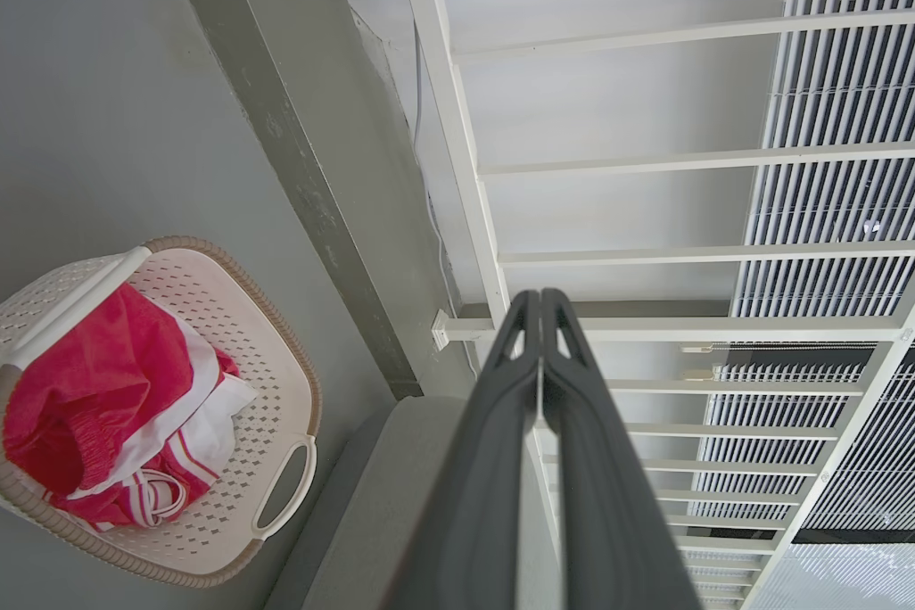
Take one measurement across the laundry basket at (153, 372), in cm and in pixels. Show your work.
True span ~ 23.3 cm
Edges: (64, 538), (220, 250)
Apparent span = sqrt((220 - 64)**2 + (538 - 250)**2) = 328 px
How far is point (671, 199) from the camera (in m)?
1.028
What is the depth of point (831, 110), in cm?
68.7
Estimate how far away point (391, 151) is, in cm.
84.9
